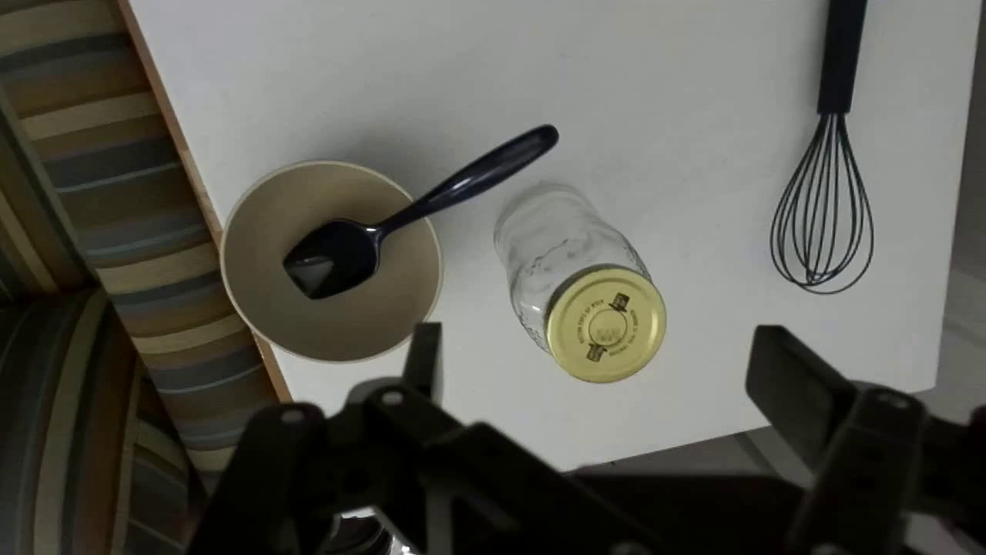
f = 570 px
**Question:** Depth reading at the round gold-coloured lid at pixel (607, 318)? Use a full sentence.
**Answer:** From where the picture was taken, the round gold-coloured lid at pixel (607, 318) is about 11.8 in away.

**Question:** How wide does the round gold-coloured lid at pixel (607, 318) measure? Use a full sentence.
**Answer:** The real-world width of the round gold-coloured lid at pixel (607, 318) is close to 2.5 in.

